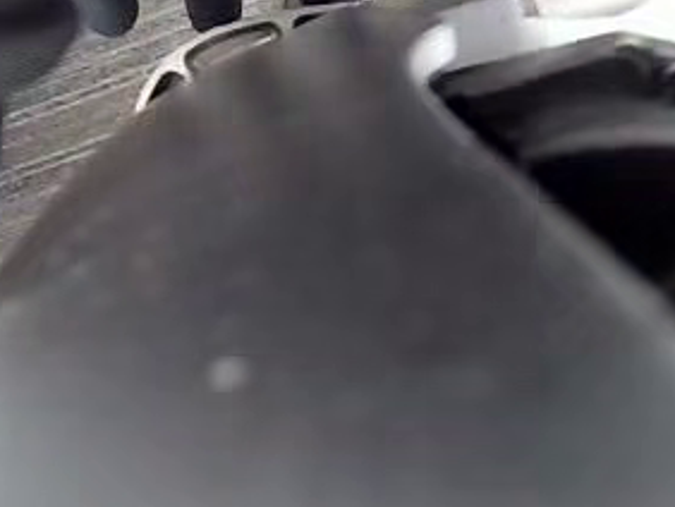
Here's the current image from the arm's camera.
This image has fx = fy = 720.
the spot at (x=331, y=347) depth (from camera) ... 2.5 in.
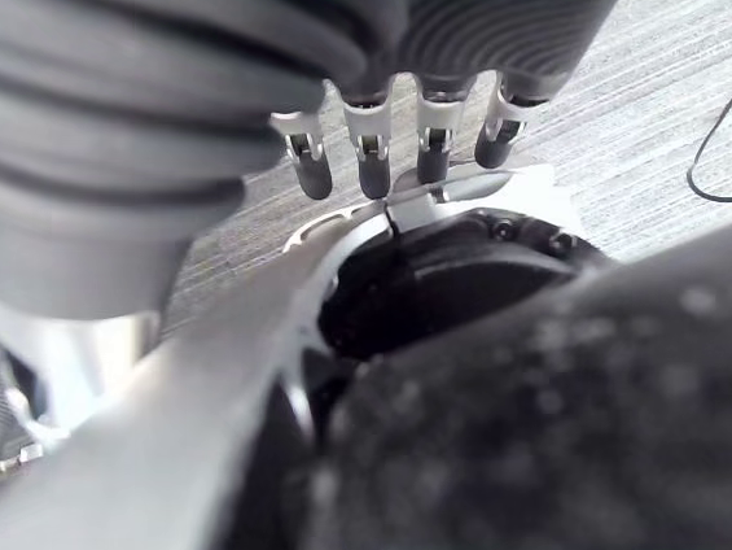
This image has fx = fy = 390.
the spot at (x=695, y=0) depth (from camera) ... 22.6 in.
